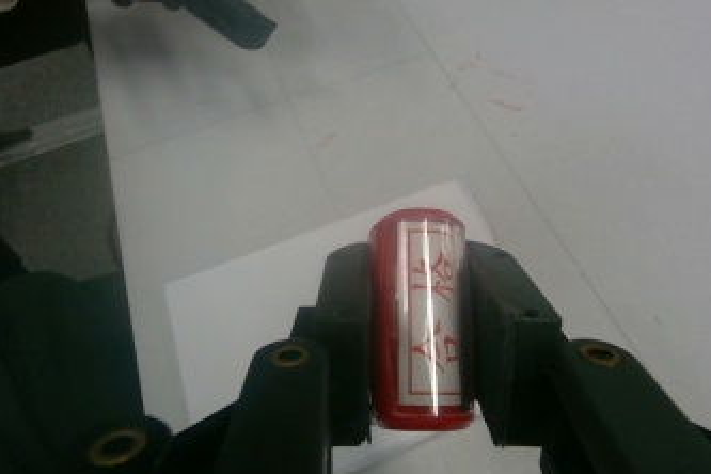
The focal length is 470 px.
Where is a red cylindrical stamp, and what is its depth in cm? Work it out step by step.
Location: (421, 387)
Edges: (414, 209), (423, 429)
Size in the image = sqrt((423 - 414)^2 + (429 - 209)^2) = 220 px
Actual size: about 4.2 cm
Distance from the camera = focal length * actual size / size in the image = 470 * 4.2 / 220 = 9.0 cm
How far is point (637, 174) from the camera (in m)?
0.23
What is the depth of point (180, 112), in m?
0.27
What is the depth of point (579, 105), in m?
0.26
